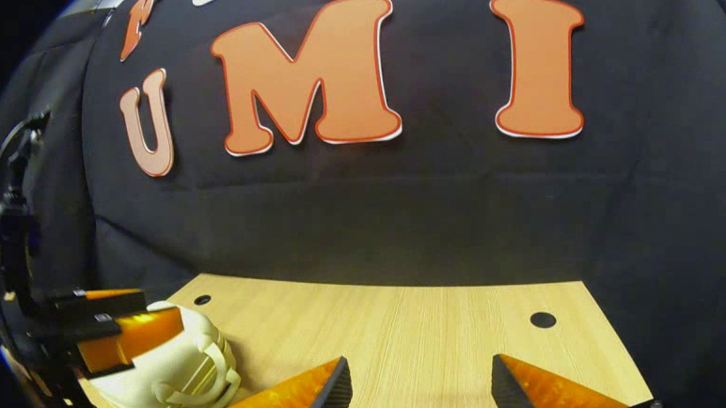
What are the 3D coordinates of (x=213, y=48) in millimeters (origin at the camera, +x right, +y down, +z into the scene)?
(-317, -359, 481)

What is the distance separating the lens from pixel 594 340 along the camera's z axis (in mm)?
377

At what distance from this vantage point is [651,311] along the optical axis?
43.5 cm

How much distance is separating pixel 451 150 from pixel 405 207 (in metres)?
0.149

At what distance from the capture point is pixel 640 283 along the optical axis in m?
0.461

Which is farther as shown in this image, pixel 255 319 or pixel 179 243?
pixel 179 243

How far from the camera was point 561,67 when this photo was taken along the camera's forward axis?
0.386 meters

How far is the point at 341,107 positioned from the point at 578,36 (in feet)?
1.471

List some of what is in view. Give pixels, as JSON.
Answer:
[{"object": "cream-coloured suitcase", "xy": [170, 369]}]

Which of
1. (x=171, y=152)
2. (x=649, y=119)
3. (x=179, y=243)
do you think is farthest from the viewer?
(x=179, y=243)

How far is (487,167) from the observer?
497 mm

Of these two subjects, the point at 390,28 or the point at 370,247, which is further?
the point at 370,247

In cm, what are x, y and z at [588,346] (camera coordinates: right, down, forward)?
(39.1, 28.2, 37.0)

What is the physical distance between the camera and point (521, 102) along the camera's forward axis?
1.419 ft

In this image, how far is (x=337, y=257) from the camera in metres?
0.657

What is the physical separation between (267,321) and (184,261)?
0.380 m

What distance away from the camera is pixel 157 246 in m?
0.775

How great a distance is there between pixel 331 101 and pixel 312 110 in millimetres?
39
